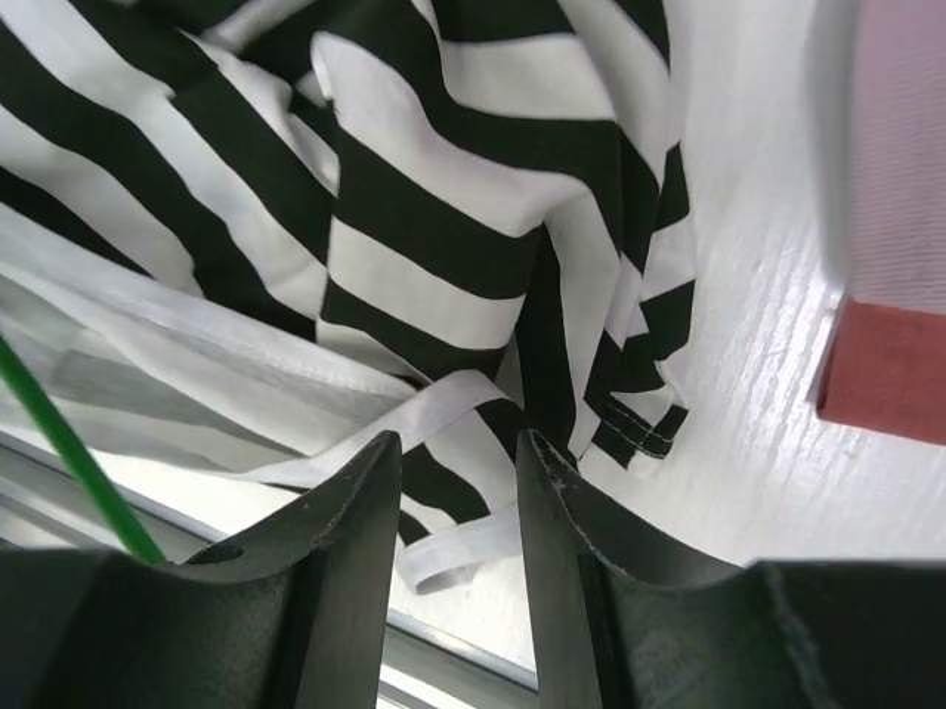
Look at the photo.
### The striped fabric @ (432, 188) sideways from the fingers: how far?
Left by 0.6 centimeters.

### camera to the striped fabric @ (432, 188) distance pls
Approximately 13.7 centimeters.

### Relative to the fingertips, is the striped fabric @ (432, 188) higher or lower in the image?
Higher.

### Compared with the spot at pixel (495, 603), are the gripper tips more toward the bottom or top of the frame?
Top.

